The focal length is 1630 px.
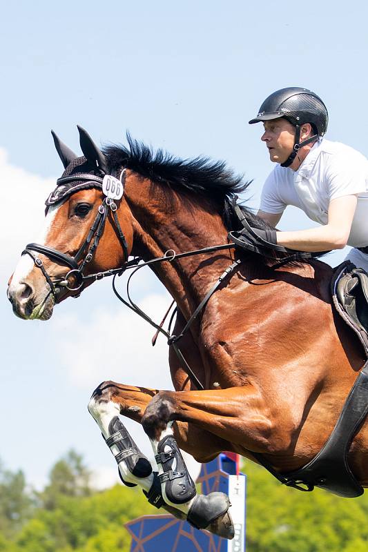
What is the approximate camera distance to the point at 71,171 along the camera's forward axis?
1123 centimetres

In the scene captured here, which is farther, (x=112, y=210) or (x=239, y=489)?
(x=239, y=489)

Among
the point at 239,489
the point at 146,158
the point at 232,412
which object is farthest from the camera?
the point at 239,489

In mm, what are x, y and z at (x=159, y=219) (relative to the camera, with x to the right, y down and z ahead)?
(-167, -389, 11258)

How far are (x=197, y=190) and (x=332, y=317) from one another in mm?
1521

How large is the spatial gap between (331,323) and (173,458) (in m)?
1.62

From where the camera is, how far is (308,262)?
11250 mm

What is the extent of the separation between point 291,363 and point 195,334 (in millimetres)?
984

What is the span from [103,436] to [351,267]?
81.6 inches

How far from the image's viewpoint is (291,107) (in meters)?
11.1

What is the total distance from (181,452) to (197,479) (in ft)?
15.1

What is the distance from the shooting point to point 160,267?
36.8ft

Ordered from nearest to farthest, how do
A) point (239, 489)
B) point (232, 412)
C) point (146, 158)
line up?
point (232, 412)
point (146, 158)
point (239, 489)

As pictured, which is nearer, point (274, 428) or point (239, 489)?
point (274, 428)

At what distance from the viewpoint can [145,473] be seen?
10.1 metres

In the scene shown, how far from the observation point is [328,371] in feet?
34.3

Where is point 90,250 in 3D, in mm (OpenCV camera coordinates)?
(-619, -166, 10750)

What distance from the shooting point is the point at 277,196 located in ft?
39.6

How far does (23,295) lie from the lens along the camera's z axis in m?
10.2

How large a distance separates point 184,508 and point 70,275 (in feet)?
5.95

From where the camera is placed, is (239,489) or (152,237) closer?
(152,237)

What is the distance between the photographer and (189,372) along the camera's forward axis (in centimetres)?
1120

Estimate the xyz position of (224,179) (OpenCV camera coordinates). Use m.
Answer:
(0.29, -0.70, 11.70)
